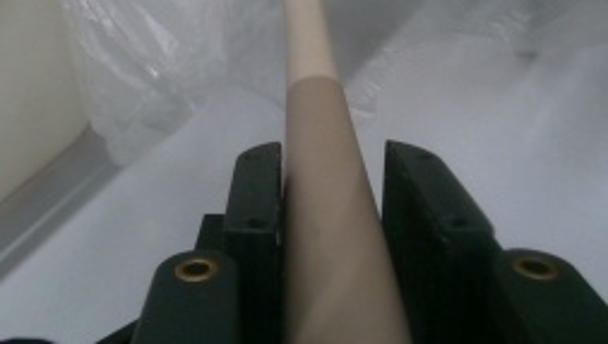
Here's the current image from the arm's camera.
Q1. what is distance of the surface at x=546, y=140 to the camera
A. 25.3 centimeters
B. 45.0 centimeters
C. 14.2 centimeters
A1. A

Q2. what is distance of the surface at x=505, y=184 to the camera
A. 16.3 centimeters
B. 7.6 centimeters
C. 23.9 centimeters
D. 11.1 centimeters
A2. C

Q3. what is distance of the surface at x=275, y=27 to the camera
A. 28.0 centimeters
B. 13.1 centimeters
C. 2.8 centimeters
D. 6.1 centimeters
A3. A

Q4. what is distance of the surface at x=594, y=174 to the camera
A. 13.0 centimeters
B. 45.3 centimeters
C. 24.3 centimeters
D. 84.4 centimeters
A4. C

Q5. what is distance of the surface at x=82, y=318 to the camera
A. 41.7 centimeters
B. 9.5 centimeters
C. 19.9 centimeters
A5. C

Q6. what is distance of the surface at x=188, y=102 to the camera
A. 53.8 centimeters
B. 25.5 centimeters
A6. B

